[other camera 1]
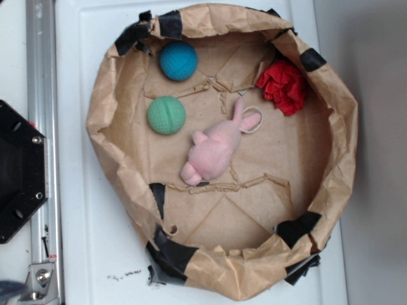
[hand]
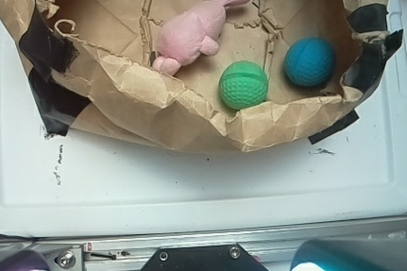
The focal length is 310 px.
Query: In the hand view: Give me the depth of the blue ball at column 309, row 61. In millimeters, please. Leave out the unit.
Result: 250
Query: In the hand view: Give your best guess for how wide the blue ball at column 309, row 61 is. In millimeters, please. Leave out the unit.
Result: 40
